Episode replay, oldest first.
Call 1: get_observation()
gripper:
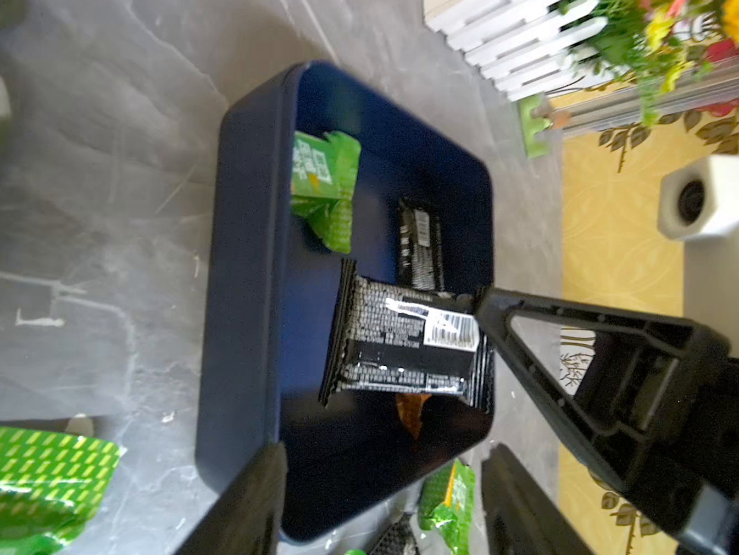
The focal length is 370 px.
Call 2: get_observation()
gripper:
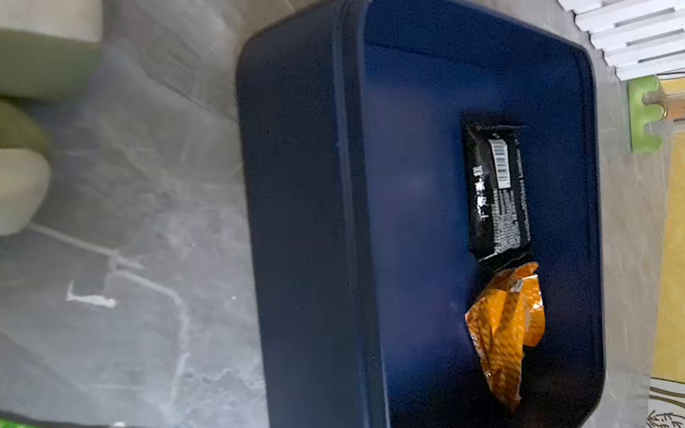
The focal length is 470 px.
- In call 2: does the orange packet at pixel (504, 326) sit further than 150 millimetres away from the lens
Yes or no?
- Yes.
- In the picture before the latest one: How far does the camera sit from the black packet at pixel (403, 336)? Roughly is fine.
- It's roughly 179 millimetres from the lens.
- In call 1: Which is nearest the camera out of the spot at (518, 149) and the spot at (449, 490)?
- The nearer one is the spot at (449, 490).
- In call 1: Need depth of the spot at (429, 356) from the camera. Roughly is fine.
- Close to 185 millimetres.
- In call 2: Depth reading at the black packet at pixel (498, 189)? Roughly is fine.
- It's roughly 255 millimetres from the lens.
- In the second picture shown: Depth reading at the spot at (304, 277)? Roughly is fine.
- That's 149 millimetres.
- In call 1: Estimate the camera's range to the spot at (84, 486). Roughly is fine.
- The camera is 137 millimetres from the spot at (84, 486).
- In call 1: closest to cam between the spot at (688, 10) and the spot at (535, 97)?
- Going with the spot at (688, 10).
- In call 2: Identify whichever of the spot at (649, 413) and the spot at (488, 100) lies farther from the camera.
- The spot at (649, 413) is farther.
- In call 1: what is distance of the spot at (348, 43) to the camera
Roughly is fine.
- It's about 249 millimetres away.
